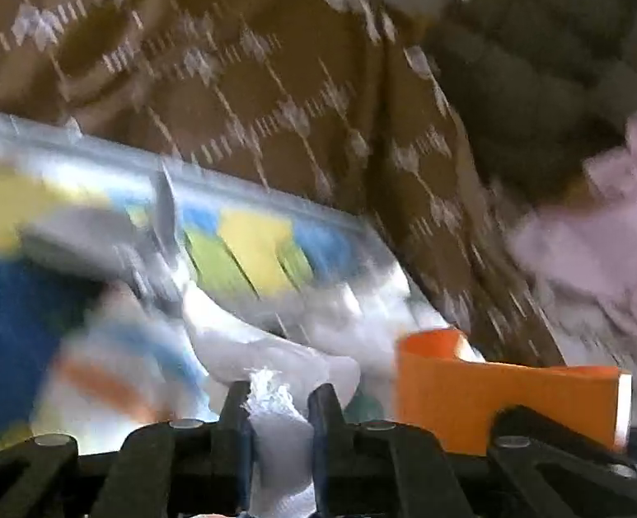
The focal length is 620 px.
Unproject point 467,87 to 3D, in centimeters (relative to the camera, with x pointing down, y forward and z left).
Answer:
(-24.4, 84.1, -21.5)

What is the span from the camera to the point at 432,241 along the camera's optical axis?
53.5 centimetres

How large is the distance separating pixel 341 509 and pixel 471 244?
0.550 meters

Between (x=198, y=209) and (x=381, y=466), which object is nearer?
(x=381, y=466)

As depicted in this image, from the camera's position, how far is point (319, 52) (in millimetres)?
600

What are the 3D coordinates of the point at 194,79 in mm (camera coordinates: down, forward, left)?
(-145, 477, 99)

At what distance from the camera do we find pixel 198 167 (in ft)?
1.475

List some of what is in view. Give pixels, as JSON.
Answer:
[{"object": "white sock", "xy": [276, 433]}]

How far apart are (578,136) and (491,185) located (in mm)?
143

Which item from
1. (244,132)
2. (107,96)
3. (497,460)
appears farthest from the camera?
(244,132)

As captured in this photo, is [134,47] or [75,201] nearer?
[75,201]

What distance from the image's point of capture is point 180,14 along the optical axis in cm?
47.5

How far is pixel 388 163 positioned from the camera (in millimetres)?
584

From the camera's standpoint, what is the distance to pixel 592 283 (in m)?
0.626

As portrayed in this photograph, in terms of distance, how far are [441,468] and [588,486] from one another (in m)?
0.023

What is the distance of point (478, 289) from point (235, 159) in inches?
10.13

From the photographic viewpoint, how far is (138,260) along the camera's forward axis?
0.269 metres

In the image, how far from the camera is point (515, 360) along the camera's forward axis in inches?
19.97
